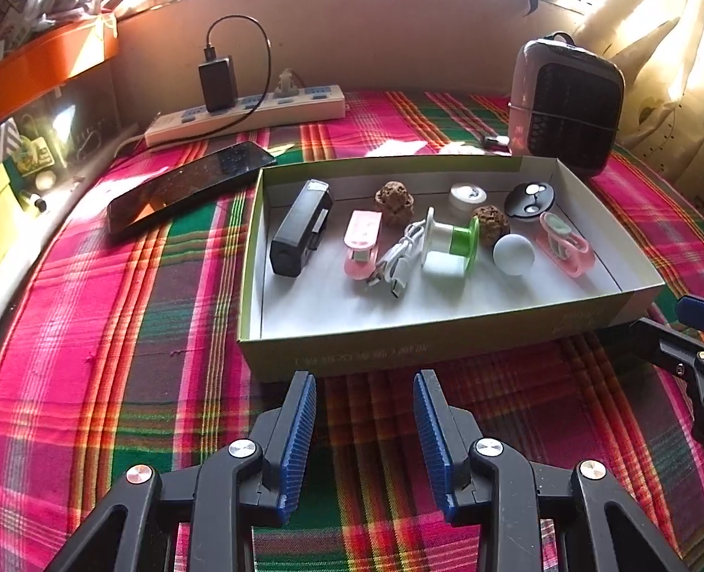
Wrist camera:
Input: Let me know whether pixel (545,362) is farther from the camera than 10 centimeters.
[A] Yes
[B] No
Output: [A] Yes
Input: Pixel (328,228) — depth?
[A] 7.8 centimeters
[B] 40.2 centimeters
[C] 23.3 centimeters
[D] 13.5 centimeters
Output: [C] 23.3 centimeters
Input: How much distance separates the camera from pixel (572,402)?
[A] 44.0 centimeters
[B] 8.3 centimeters
[C] 25.2 centimeters
[D] 14.4 centimeters
Output: [D] 14.4 centimeters
